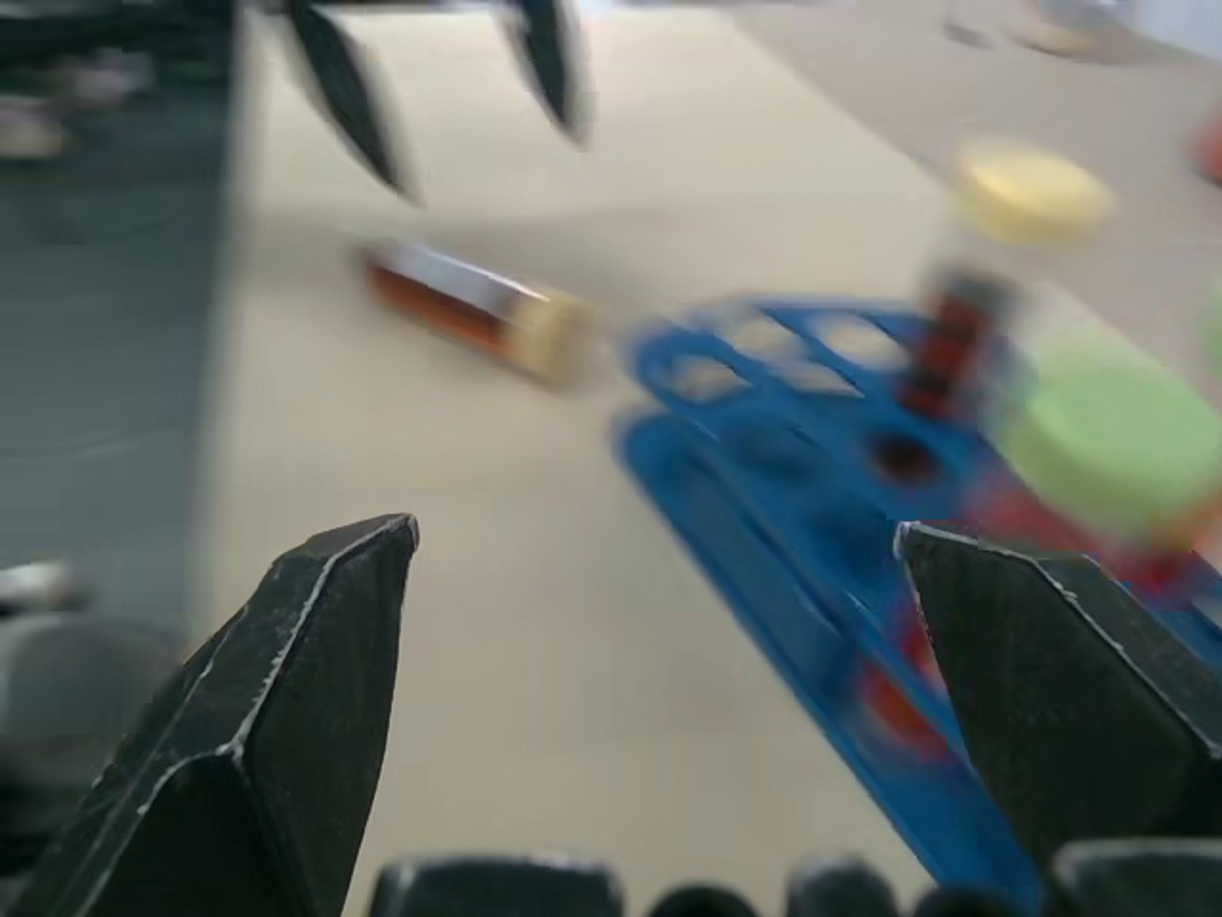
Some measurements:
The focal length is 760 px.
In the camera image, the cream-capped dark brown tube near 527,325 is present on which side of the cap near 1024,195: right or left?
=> left
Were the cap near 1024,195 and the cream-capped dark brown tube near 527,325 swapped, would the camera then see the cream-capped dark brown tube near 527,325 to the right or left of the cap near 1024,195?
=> right
